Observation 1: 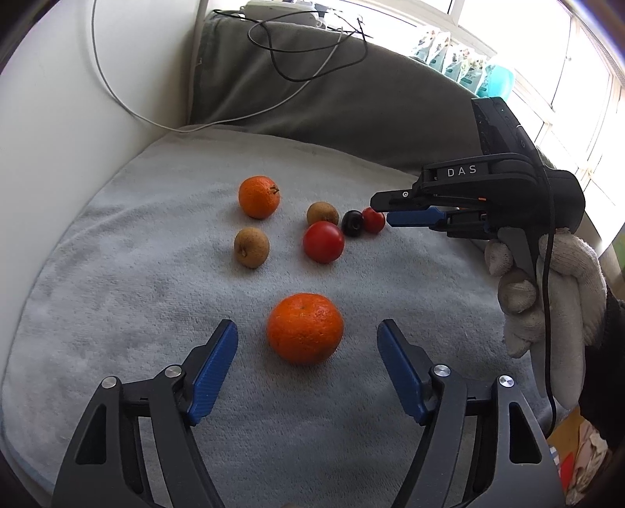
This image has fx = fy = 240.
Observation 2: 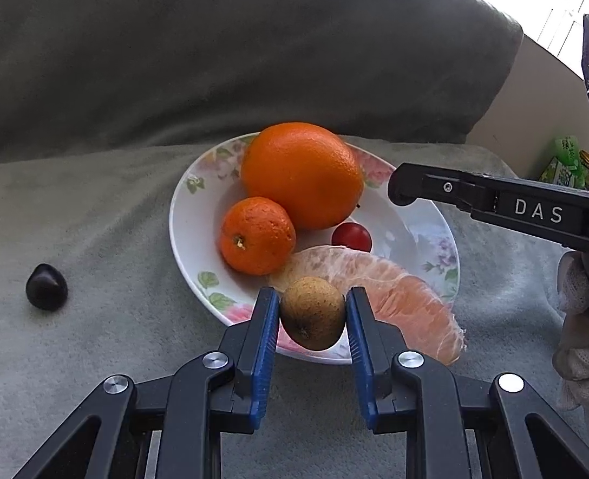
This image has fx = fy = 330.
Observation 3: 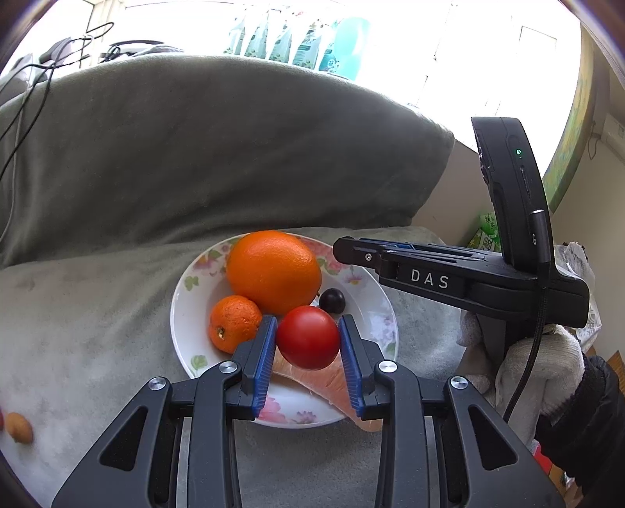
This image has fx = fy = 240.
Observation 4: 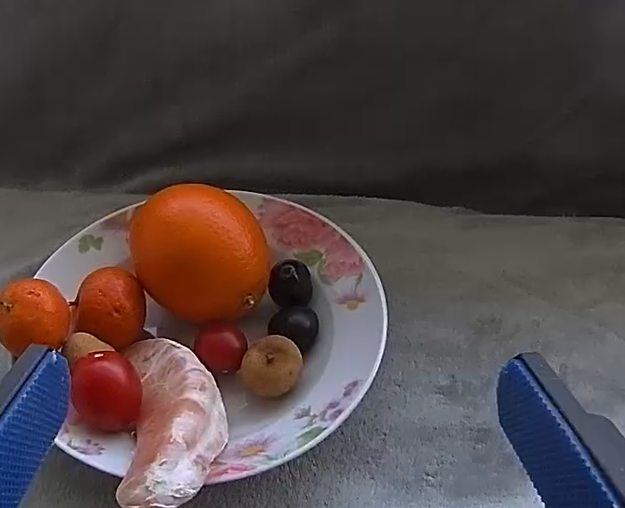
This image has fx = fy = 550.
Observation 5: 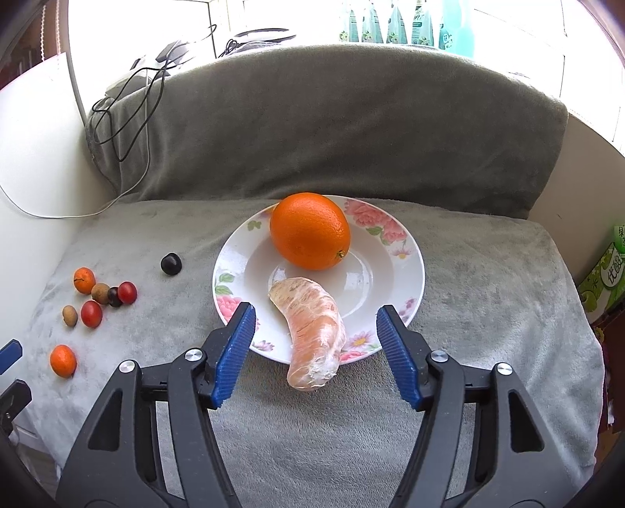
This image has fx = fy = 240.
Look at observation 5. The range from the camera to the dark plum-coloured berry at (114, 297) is 8.0 inches.
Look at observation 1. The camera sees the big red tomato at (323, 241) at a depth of 6.9 inches.
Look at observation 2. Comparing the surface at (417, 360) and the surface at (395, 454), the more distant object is the surface at (395, 454).
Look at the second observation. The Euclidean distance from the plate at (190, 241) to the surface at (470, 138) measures 18.0 inches.
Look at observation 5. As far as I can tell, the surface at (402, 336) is 3.3 inches from the camera.
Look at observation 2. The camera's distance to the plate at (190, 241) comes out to 6.5 inches.
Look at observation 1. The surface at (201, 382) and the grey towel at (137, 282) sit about 4.0 inches from each other.
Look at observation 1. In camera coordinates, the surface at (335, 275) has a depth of 7.1 inches.
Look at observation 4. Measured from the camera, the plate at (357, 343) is 9.6 inches away.
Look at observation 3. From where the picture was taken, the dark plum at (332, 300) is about 8.2 inches away.
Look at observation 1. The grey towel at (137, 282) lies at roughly 5.1 inches from the camera.
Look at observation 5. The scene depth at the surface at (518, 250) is 8.5 inches.
